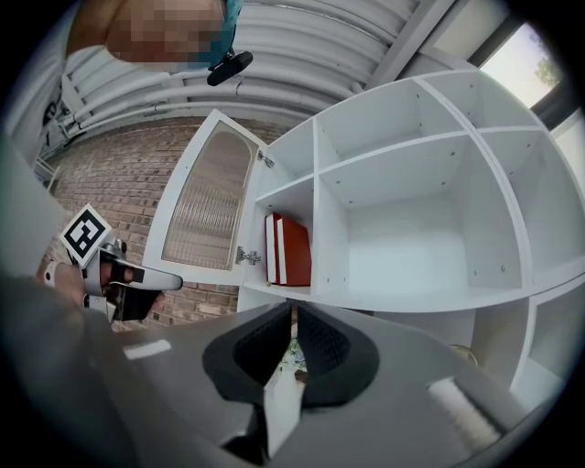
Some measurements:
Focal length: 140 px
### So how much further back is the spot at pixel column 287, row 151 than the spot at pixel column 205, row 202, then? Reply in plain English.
The front-to-back separation from the spot at pixel column 205, row 202 back to the spot at pixel column 287, row 151 is 24.6 cm.

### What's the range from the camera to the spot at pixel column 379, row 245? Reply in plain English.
The depth of the spot at pixel column 379, row 245 is 42.1 cm.

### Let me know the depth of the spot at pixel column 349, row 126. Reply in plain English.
From where the picture was taken, the spot at pixel column 349, row 126 is about 45.9 cm away.

